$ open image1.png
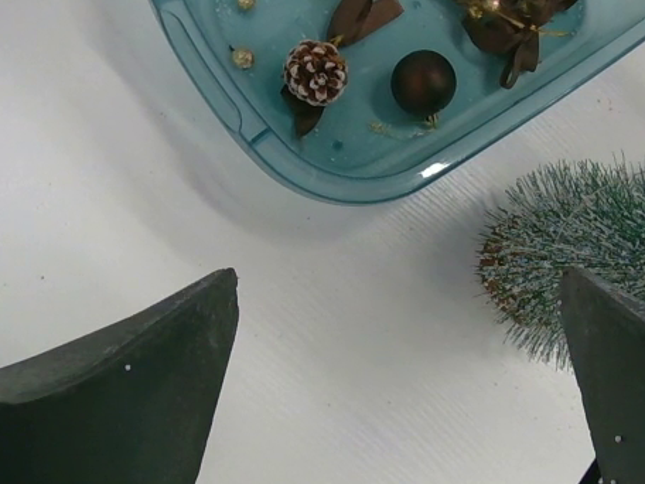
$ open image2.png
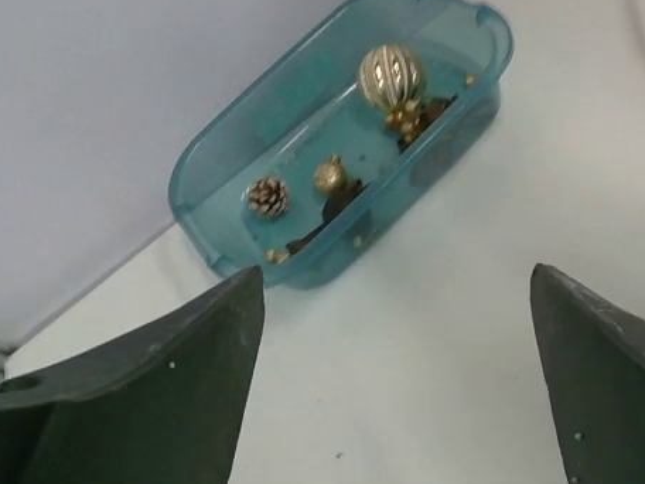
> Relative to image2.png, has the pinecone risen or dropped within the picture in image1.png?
Risen.
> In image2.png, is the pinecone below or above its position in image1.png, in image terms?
Below.
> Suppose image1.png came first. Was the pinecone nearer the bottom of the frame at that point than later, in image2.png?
No.
